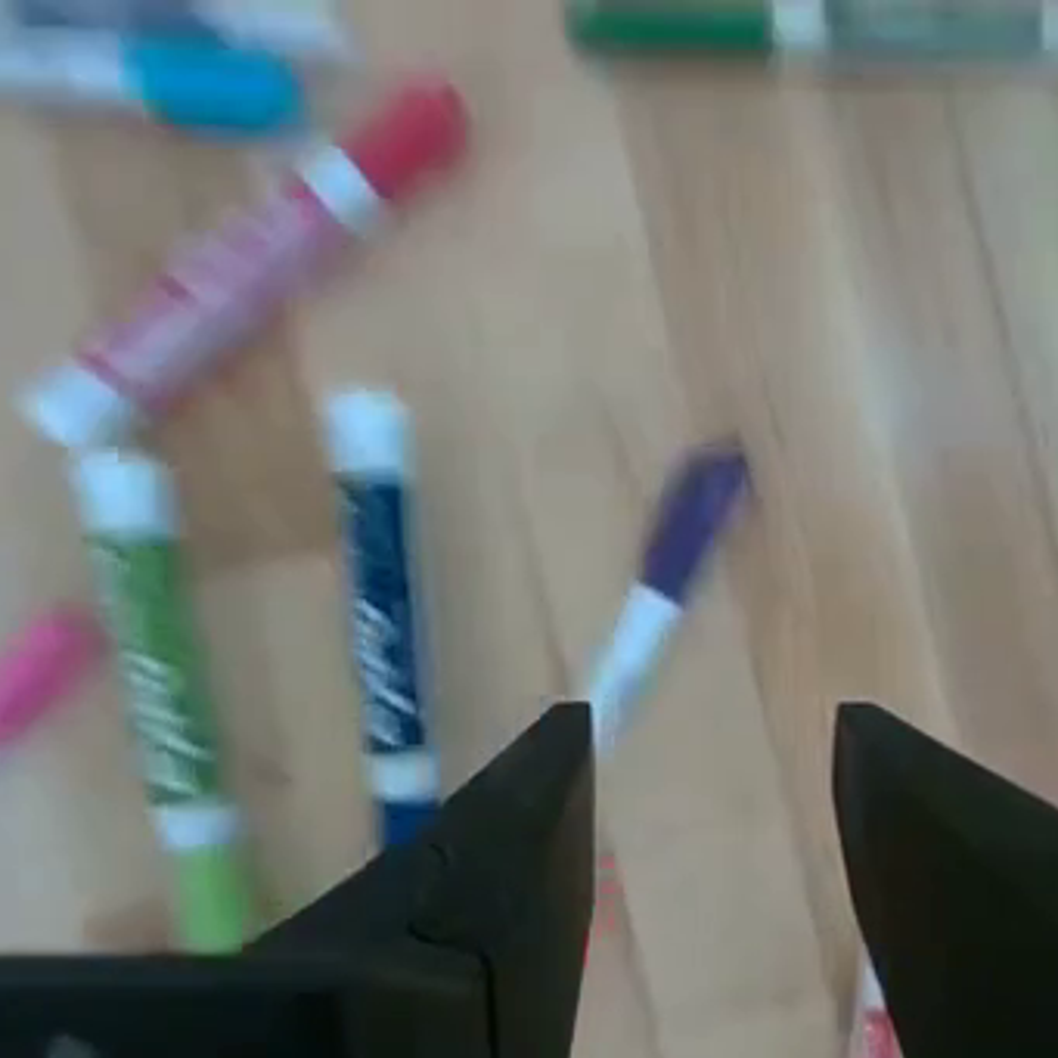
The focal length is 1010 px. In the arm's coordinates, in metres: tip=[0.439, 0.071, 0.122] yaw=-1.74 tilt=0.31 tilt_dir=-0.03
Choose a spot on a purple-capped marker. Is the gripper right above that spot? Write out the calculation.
Purple-capped marker: at (662, 575)
Going straight down, the gripper lands at: (686, 613)
Error right in the picture ~ -0.006 m
Error up in the picture ~ 0.010 m
Picture right, in the arm's axes = (cos(yaw), sin(yaw)) = (cos(-1.74), sin(-1.74)) = (-0.168, -0.986)
Picture up, in the arm's axes = (-sin(yaw), cos(yaw)) = (0.986, -0.168)
Move = error right * picture right + error up * picture up = -0.006 * (-0.168, -0.986) + 0.010 * (0.986, -0.168) = (0.011, 0.004) m
Target = tip + move = (0.439, 0.071) + (0.011, 0.004) = (0.450, 0.075) m
Length of the move = sqrt(0.011**2 + 0.004**2) = 0.012 m
Lined up (within 0.02 m)? 0.012 < 0.02, so yes
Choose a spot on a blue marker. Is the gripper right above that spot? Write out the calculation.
Blue marker: at (376, 606)
Going straight down, the gripper lands at: (686, 613)
Error right in the picture ~ -0.071 m
Error up in the picture ~ 0.003 m
Picture right, in the arm's axes = (cos(yaw), sin(yaw)) = (cos(-1.74), sin(-1.74)) = (-0.168, -0.986)
Picture up, in the arm's axes = (-sin(yaw), cos(yaw)) = (0.986, -0.168)
Move = error right * picture right + error up * picture up = -0.071 * (-0.168, -0.986) + 0.003 * (0.986, -0.168) = (0.015, 0.070) m
Target = tip + move = (0.439, 0.071) + (0.015, 0.070) = (0.454, 0.141) m
Length of the move = sqrt(0.015**2 + 0.070**2) = 0.072 m
Lined up (within 0.02 m)? 0.072 >= 0.02, so no
